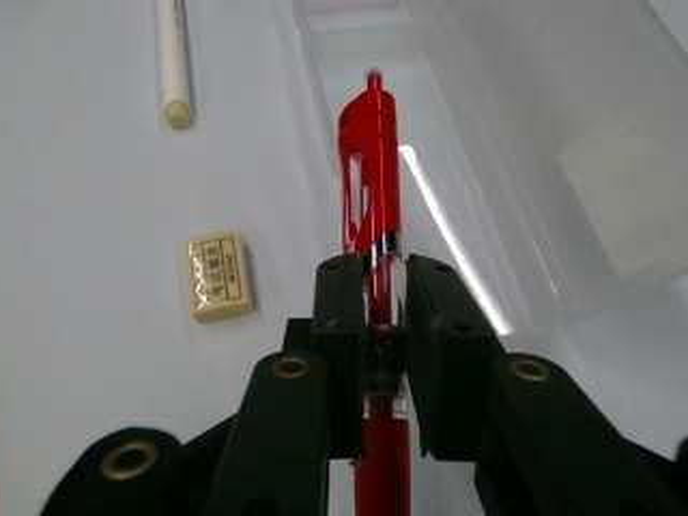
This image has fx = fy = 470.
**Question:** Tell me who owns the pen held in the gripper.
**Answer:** I can't tell who owns the pen from this photo.

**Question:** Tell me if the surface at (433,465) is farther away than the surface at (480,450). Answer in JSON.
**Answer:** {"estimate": true}

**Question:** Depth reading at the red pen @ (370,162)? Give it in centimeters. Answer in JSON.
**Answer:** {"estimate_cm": 9.9}

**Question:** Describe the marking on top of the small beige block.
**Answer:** Dark printed characters inside a border

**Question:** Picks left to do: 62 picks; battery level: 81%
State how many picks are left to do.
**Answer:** There are 62 picks left to do.

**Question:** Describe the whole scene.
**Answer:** A black gripper holds a red click pen upright in the frame over a pale surface. To the left are a small beige block with printed characters and a white stick-like object with a yellowish end. A clear plastic container sits on the right.

